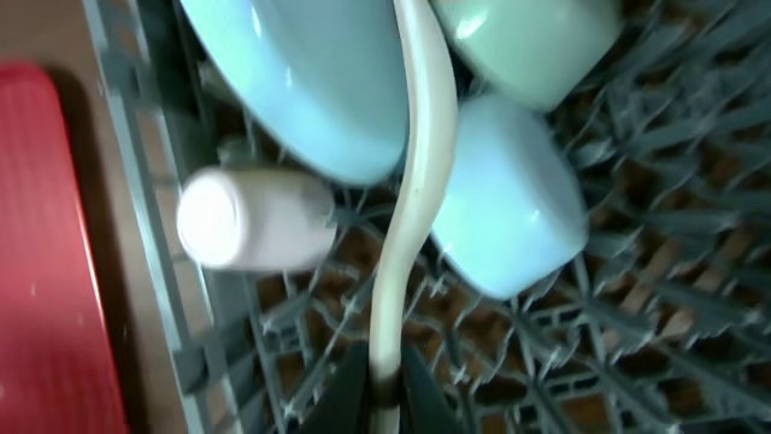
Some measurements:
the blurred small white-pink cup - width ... 6.5 centimeters
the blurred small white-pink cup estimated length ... 10.1 centimeters
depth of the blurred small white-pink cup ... 21.9 centimeters
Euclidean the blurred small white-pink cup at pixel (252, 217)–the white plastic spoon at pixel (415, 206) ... 16.0 centimeters
